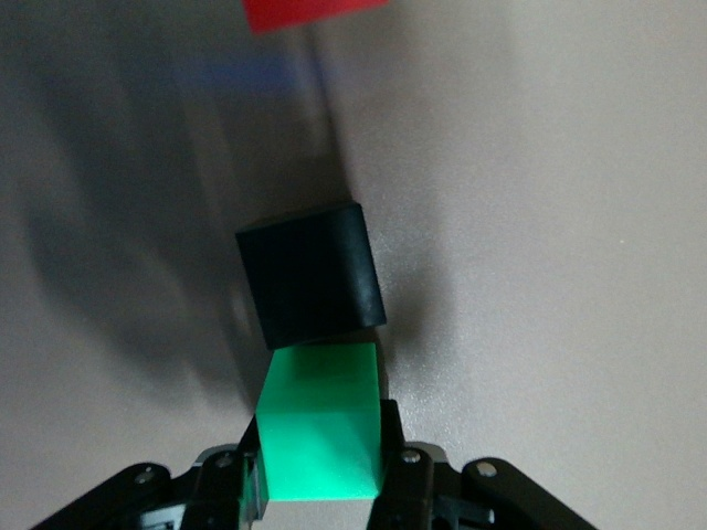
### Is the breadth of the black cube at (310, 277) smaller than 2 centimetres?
No

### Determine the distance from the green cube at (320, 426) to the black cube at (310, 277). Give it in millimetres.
Roughly 44 millimetres

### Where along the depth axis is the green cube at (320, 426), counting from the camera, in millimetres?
Roughly 125 millimetres

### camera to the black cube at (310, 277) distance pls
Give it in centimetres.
Roughly 12.7 centimetres

